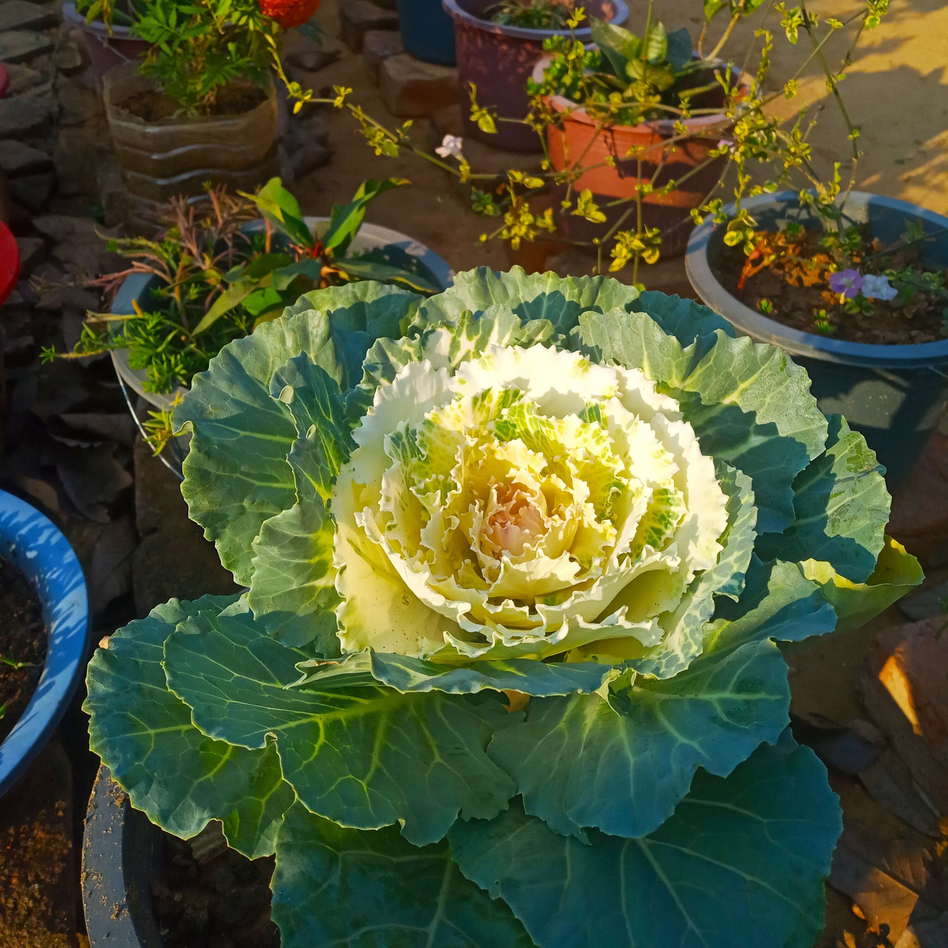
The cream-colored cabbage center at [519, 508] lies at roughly 69 cm from the camera.
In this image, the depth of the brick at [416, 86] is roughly 181 cm.
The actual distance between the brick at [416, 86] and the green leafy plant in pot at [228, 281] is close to 86 cm.
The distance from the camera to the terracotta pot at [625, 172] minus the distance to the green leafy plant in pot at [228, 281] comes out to 24 cm.
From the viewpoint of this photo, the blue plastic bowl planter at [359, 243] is 117 cm away.
